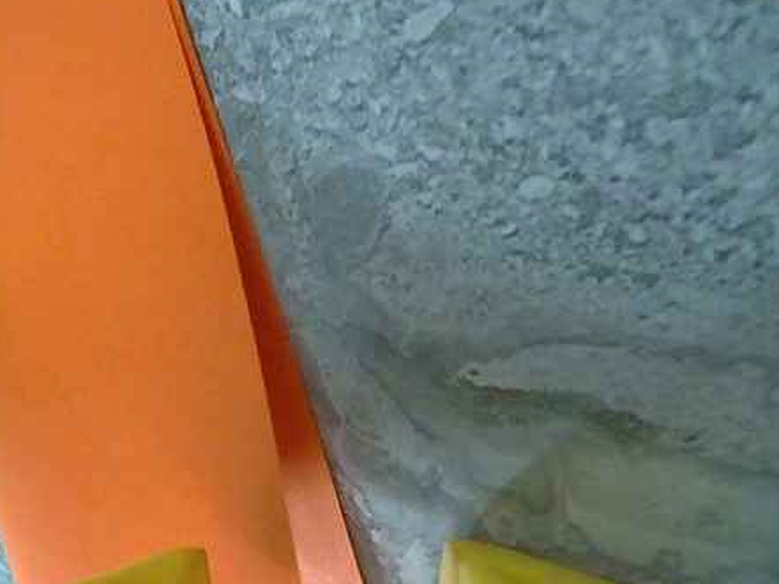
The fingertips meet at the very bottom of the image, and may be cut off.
fingertips to the orange sheet at <2, 37>, forward component along the gripper's axis only? Roughly is fine. roughly 2 inches
If you want to line up with the orange sheet at <2, 37>, is it a left or a right move? left
Operator here: in the gripper camera, should I jog up or down to aim at the orange sheet at <2, 37>? up
